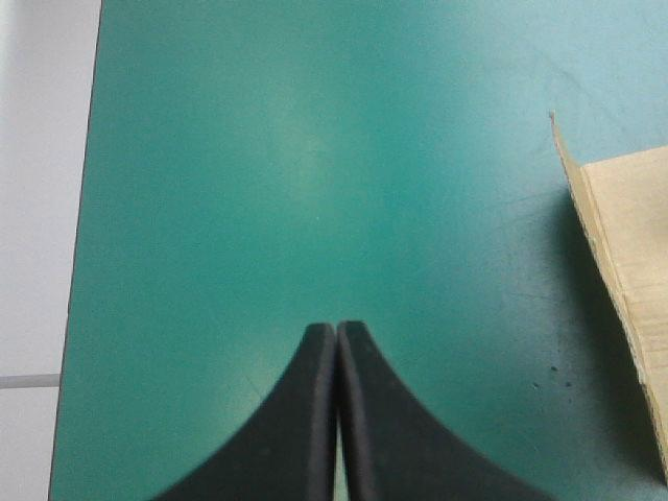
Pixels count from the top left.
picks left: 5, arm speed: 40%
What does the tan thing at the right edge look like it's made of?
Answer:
It looks like cardboard.
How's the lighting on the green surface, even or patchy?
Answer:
Patchy, with a soft bright glare patch.
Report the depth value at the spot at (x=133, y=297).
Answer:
The camera is 420 millimeters from the spot at (x=133, y=297).
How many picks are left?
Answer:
5 picks
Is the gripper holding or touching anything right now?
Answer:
No, there's nothing between the dark fingers at the bottom of the view.
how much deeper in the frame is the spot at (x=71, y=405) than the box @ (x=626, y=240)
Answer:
115 millimeters, approximately.
